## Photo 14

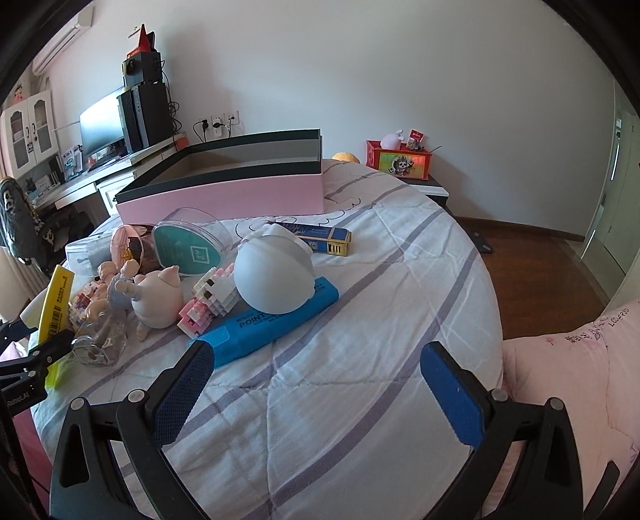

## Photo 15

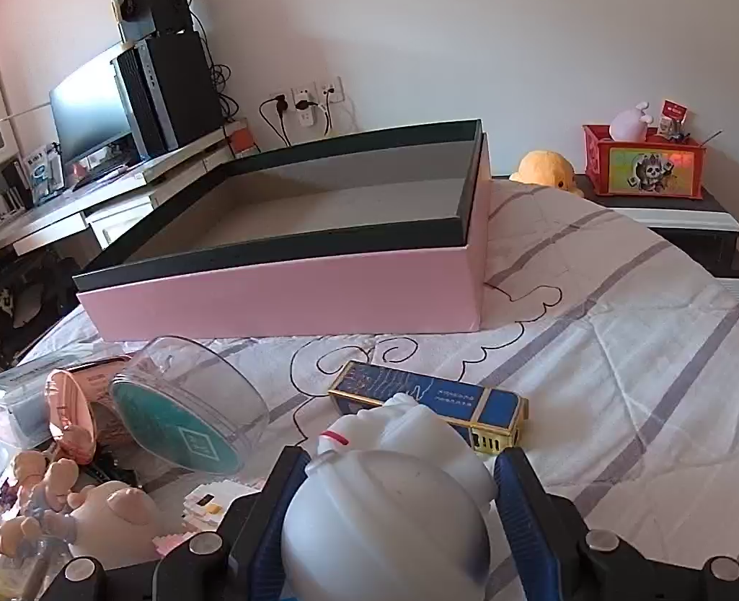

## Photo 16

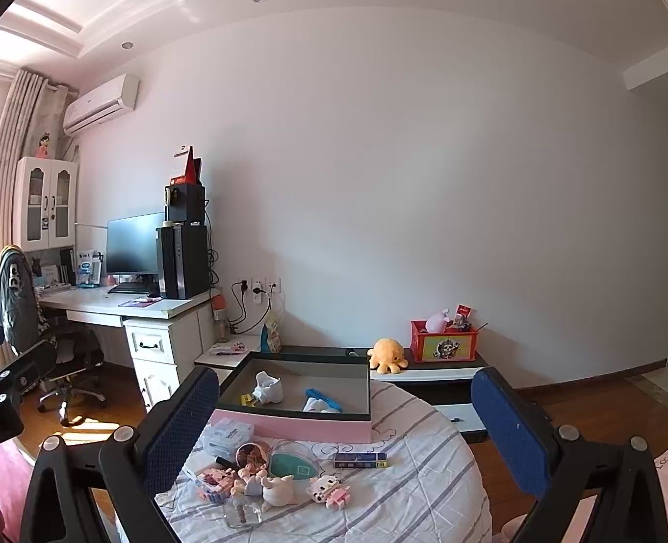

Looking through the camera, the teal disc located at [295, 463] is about 34.3 centimeters away.
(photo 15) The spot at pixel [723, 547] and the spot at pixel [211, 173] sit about 49.2 centimeters from each other.
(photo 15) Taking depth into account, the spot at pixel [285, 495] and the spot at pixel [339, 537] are 1.9 centimeters apart.
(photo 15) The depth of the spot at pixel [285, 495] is 9.0 centimeters.
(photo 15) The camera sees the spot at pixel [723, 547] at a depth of 8.8 centimeters.
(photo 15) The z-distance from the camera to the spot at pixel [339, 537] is 7.6 centimeters.
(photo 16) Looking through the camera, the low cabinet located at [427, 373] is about 130.0 centimeters away.
